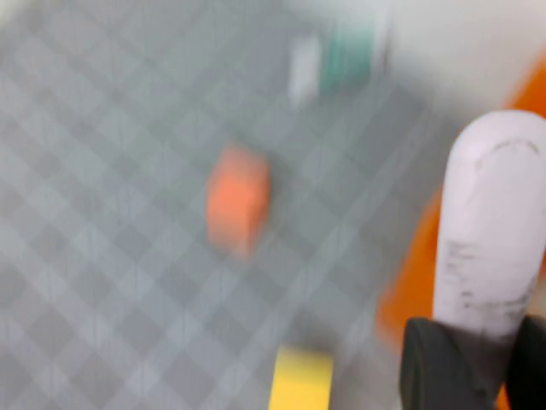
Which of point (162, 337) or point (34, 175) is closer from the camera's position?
point (162, 337)

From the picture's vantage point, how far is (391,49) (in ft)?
1.392

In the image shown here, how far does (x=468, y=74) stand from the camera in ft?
1.343

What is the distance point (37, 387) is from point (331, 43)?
0.335 m

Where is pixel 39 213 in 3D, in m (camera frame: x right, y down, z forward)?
(-0.169, -0.002, 0.382)

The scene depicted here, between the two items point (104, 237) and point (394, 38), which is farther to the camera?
point (394, 38)

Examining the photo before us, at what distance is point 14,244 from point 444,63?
1.162 feet

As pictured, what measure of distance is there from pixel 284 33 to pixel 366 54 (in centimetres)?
6.9

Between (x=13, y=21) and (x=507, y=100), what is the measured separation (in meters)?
0.406

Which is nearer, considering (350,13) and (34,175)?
(34,175)

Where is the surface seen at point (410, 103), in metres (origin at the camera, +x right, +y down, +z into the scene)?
(0.110, -0.088, 0.409)

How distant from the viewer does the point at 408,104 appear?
408mm

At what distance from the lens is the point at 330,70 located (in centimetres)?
41.9

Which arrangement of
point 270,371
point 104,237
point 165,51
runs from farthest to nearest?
point 165,51 → point 104,237 → point 270,371

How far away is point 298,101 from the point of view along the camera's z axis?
0.411 meters

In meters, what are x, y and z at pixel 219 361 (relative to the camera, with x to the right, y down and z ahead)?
(-0.034, 0.097, 0.344)

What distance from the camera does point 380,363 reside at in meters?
0.342

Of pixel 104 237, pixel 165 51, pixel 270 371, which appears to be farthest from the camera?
pixel 165 51

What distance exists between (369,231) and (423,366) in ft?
0.942

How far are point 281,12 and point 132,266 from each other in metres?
0.243

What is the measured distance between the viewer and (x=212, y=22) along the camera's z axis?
0.435m

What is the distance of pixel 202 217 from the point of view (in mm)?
380

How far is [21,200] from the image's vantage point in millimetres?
386
